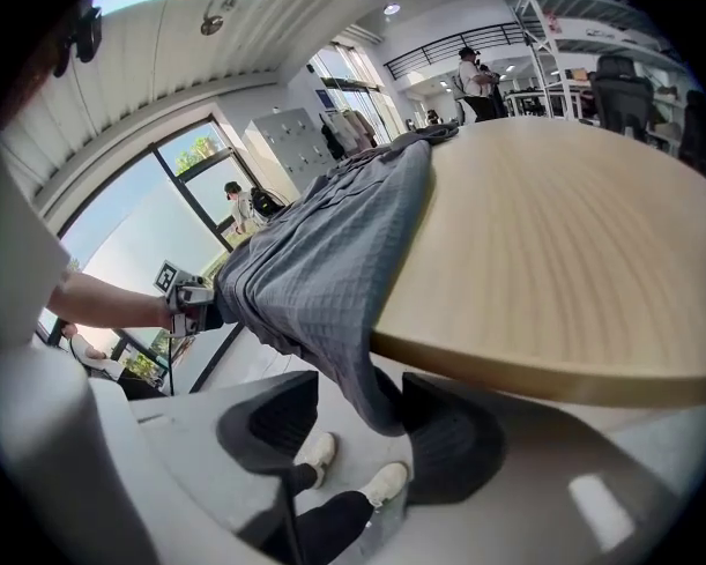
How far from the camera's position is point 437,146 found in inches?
9.72

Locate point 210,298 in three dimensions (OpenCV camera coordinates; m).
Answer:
(-0.282, 0.030, 0.291)

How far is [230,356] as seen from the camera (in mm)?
1659

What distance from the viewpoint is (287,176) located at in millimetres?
1878

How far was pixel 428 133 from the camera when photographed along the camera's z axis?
31.2 centimetres

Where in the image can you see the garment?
(320, 269)

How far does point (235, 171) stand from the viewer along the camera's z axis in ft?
6.532

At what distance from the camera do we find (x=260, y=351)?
145.3 centimetres

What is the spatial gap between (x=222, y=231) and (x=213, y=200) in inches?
17.71

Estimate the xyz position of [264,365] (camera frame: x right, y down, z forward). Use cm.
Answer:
(-74.9, 69.2, 128.8)

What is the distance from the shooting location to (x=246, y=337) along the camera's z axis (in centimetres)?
176.1

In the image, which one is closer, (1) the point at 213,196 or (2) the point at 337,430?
(2) the point at 337,430

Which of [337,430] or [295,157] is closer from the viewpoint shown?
[337,430]

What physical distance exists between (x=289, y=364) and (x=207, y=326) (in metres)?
0.996

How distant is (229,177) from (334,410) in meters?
2.941

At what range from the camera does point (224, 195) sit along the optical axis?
76.89 inches

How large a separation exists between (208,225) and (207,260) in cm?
44.5
